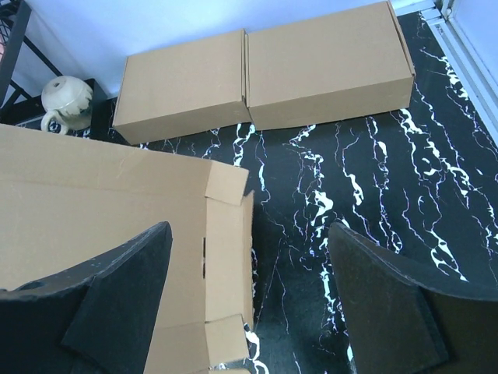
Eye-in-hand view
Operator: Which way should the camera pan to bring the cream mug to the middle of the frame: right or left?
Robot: left
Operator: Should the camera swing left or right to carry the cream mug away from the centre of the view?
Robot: right
